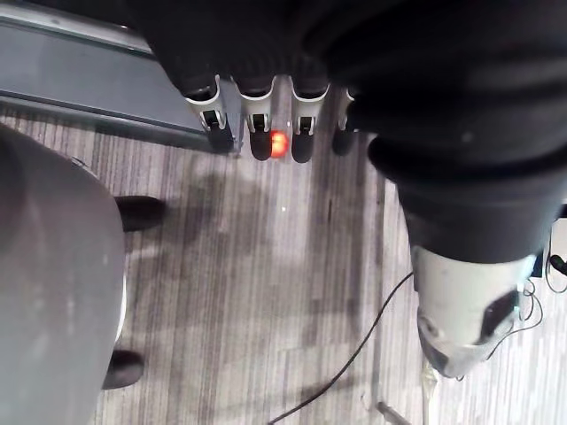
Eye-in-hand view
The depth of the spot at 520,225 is 0.069 m.
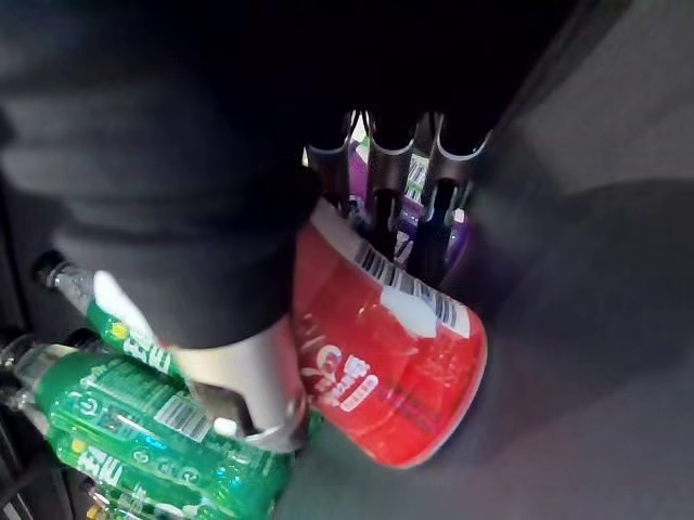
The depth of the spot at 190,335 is 0.064 m.
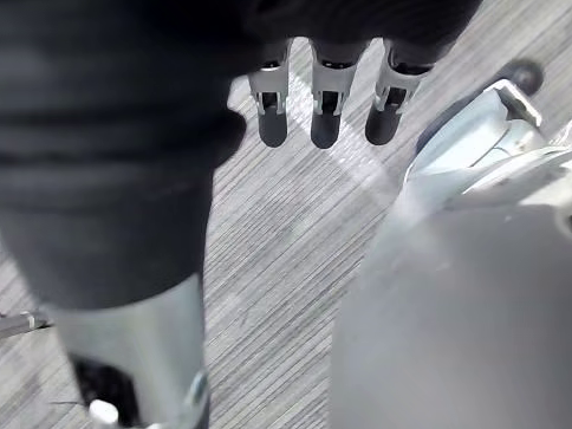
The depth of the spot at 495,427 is 0.082 m.
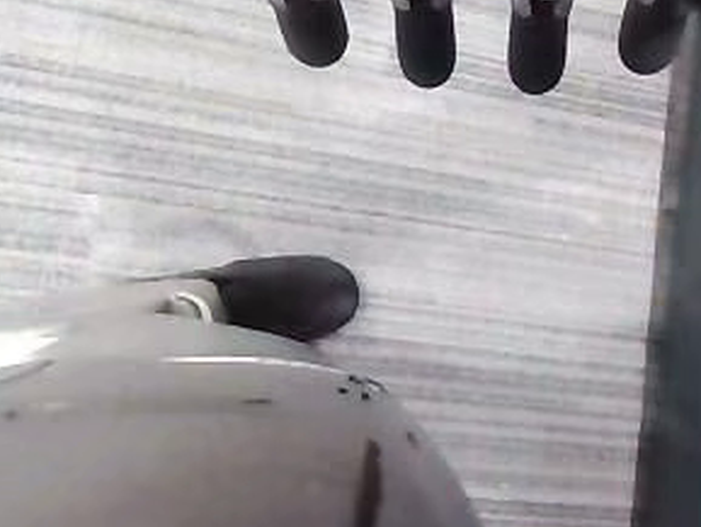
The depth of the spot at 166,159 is 0.578 m.
